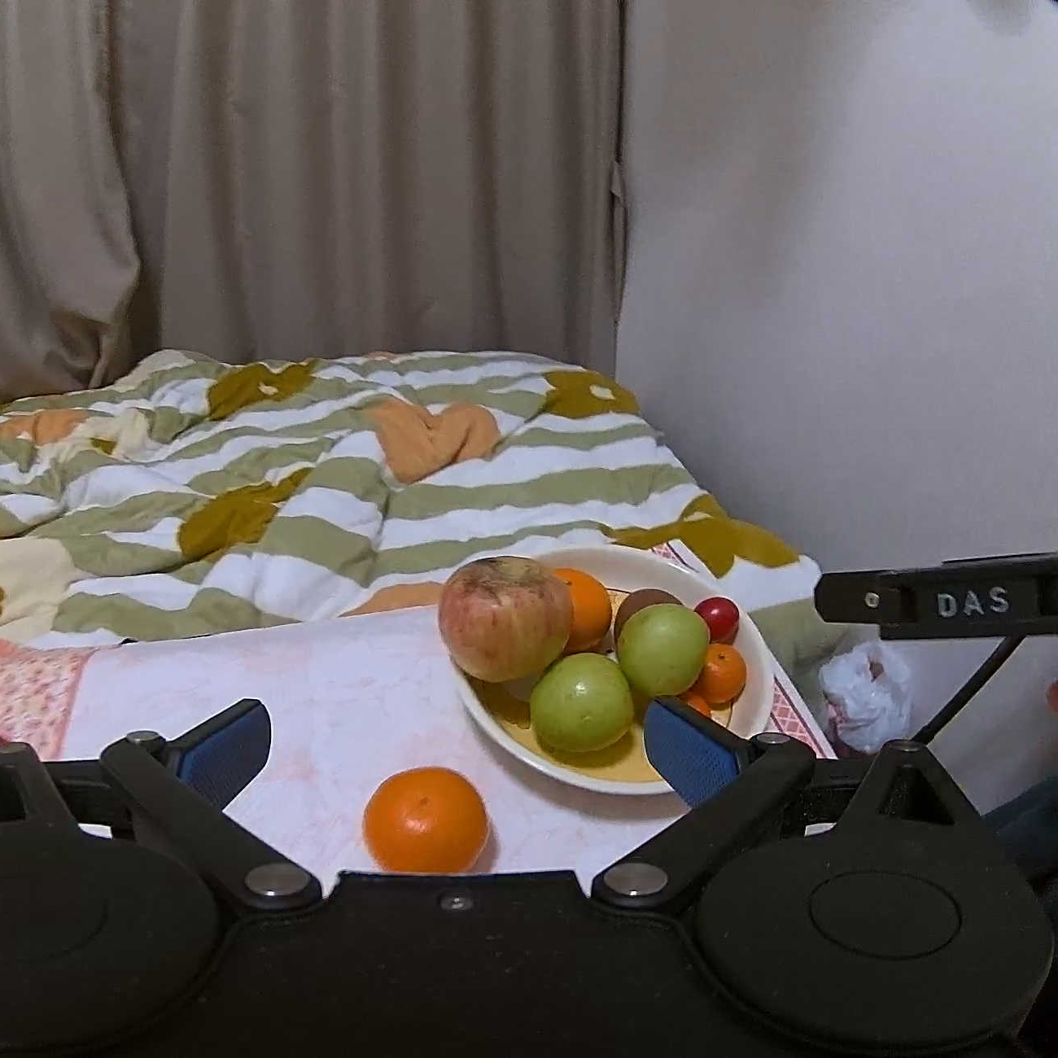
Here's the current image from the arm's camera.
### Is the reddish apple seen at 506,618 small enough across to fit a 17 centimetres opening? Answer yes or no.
yes

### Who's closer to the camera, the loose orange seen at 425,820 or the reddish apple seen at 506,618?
the loose orange

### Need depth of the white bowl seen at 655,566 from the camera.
about 42.1 centimetres

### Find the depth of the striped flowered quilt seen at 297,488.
about 80.6 centimetres

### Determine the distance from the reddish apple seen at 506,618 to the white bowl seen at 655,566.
about 17.2 centimetres

